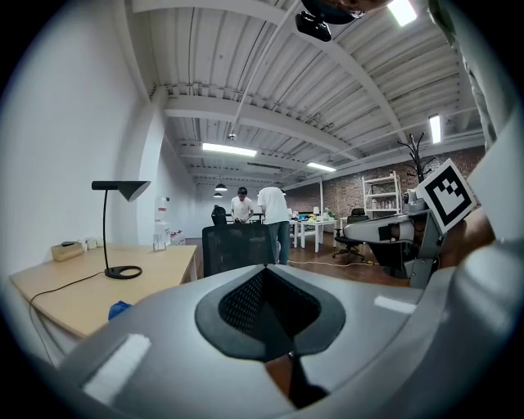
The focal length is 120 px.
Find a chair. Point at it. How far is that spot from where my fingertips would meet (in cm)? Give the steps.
Where the fingertips would meet: pixel (271, 262), depth: about 11.0 cm
Chair: pixel (238, 250), depth: about 81.2 cm
Forward = object depth - fingertip depth = 81.2 - 11.0 = 70.2 cm
Right of the fingertips: about -17.2 cm
Down from the fingertips: about 25.4 cm
Total distance = sqrt(forward^2 + right^2 + down^2) = sqrt(70.2^2 + (-17.2)^2 + 25.4^2) = 76.6 cm
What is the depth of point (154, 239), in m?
0.78
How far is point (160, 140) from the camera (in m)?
1.47
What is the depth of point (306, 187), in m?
5.95
